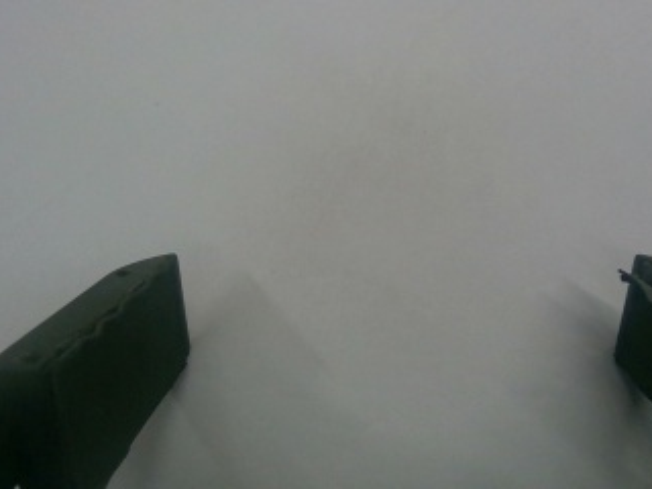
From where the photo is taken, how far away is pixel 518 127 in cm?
11.9

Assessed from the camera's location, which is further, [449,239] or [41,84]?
[41,84]

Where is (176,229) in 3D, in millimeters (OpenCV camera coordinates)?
(-37, -4, 114)

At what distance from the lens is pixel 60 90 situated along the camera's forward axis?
0.14 metres

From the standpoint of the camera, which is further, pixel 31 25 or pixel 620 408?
pixel 31 25

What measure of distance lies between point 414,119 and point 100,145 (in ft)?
0.29

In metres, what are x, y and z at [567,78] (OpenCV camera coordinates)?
(0.072, -0.049, 0.125)

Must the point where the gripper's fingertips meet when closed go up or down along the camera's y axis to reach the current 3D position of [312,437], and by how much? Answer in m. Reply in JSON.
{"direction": "down", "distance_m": 0.035}

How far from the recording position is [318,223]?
0.364ft

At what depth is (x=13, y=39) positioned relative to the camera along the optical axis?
0.475ft

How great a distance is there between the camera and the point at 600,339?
97mm

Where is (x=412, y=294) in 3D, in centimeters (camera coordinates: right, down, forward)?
(2.0, 1.2, 10.2)

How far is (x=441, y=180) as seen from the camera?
11.6 centimetres

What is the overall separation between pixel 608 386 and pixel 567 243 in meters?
0.03

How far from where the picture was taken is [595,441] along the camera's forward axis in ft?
0.29

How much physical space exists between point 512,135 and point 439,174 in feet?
0.08

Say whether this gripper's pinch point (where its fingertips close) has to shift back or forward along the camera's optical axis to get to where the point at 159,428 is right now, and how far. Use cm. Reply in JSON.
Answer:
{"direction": "back", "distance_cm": 2.2}

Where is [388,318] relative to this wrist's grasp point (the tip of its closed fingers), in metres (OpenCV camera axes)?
(-0.003, 0.011, -0.008)

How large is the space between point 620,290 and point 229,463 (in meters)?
0.10

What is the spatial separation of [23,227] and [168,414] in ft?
0.21

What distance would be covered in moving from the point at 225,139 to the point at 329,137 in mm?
28

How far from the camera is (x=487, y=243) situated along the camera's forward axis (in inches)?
4.15

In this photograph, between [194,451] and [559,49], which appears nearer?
[194,451]

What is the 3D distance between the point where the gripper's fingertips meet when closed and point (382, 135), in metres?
0.04

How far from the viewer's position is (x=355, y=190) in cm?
11.6
